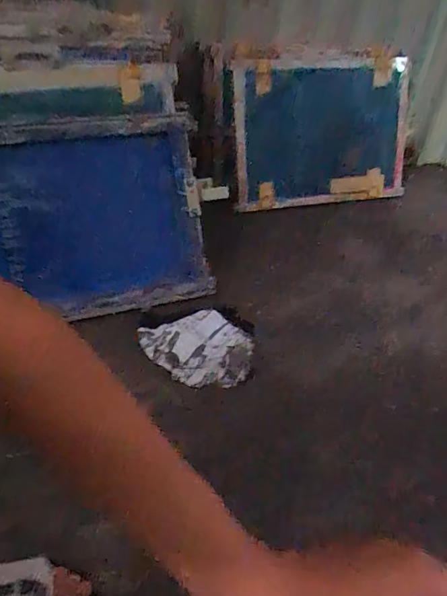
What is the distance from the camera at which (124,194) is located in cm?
95.8

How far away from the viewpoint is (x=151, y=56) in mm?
914

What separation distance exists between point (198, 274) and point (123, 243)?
17.8cm

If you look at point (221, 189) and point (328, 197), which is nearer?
point (221, 189)

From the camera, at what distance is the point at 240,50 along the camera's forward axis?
1.030 metres

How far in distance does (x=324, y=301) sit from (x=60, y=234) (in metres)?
0.583

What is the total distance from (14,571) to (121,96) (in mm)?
803

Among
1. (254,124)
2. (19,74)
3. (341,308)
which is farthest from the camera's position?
(254,124)

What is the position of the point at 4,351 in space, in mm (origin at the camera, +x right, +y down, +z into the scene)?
(-126, 31, 262)

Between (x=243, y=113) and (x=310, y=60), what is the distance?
22.5 centimetres

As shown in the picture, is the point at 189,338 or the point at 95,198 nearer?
the point at 189,338

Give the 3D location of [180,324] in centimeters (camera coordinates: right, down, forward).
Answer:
(-8.5, 5.2, 89.2)

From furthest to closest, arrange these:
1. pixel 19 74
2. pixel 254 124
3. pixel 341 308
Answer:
pixel 254 124
pixel 341 308
pixel 19 74

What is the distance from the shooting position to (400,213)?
137.8 cm

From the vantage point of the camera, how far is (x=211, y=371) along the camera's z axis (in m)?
0.836

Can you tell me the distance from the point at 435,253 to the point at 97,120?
31.59 inches

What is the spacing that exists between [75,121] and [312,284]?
58.7cm

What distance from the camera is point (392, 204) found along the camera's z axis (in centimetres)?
134.7

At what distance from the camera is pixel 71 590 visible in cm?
53.3

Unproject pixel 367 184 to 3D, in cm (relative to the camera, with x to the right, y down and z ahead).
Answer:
(43.5, -34.2, 137.4)

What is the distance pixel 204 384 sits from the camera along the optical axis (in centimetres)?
83.4

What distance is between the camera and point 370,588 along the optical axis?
0.669 ft

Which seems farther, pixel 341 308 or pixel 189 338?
pixel 341 308
